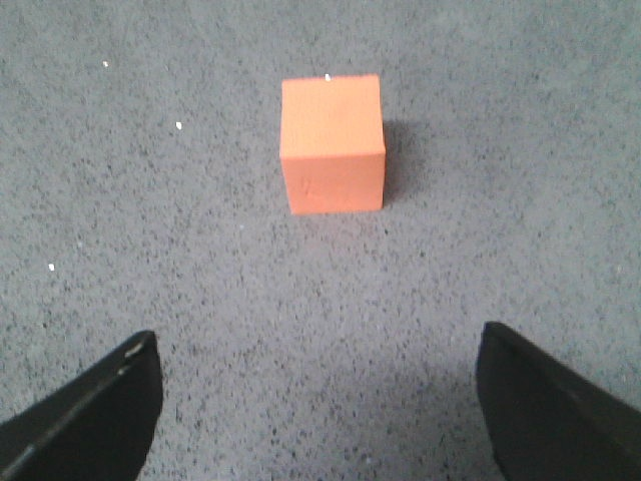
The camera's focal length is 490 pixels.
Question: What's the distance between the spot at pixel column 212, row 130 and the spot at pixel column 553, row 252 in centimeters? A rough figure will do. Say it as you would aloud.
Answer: Twenty-five centimetres

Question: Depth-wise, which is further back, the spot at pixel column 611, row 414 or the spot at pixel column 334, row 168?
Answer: The spot at pixel column 334, row 168

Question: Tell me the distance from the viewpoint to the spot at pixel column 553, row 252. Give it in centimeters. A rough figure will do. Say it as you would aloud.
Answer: Thirty centimetres

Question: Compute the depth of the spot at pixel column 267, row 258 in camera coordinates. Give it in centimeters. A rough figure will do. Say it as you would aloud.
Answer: Thirty-one centimetres

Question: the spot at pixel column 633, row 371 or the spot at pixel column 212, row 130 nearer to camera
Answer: The spot at pixel column 633, row 371

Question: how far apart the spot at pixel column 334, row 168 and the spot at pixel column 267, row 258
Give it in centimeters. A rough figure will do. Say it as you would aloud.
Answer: Seven centimetres

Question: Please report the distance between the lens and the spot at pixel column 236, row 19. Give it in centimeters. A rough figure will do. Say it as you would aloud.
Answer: Forty-three centimetres

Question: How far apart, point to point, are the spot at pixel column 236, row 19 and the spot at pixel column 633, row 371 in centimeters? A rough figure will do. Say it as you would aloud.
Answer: Thirty-nine centimetres

